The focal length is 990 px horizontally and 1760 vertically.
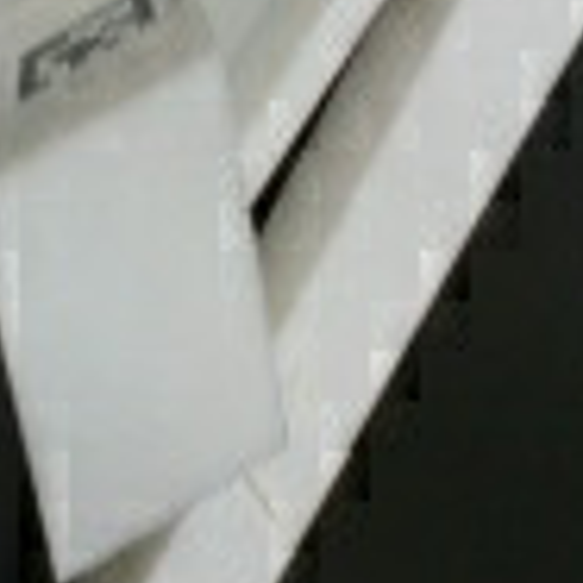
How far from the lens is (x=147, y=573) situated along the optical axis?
195mm

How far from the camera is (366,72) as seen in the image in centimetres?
18.6

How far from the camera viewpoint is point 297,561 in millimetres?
231

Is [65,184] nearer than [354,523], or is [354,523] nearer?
[65,184]

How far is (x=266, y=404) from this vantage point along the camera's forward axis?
123mm

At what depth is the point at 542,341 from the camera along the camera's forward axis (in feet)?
0.767

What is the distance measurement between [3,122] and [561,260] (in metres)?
0.144

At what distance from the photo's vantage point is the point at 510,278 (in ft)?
0.750

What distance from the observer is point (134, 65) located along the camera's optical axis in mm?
120

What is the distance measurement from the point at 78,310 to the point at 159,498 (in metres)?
0.017

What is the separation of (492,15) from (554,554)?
9.1cm

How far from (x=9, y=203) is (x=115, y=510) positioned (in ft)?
0.084

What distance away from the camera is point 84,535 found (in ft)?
0.399

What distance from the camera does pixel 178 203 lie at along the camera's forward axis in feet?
0.383

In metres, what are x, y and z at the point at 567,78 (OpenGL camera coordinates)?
(0.059, 0.026, -0.222)

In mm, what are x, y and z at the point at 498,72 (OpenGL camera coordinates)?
(38, 23, -189)

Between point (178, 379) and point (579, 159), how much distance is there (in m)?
0.133

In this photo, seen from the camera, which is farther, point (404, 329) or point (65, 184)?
point (404, 329)

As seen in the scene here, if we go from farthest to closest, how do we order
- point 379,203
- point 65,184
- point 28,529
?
point 28,529 > point 379,203 > point 65,184

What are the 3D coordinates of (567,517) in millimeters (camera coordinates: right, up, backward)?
(65, -30, -245)

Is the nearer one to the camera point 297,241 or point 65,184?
point 65,184

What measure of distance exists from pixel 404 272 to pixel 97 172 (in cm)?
9.1

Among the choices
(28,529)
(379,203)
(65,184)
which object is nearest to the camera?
(65,184)
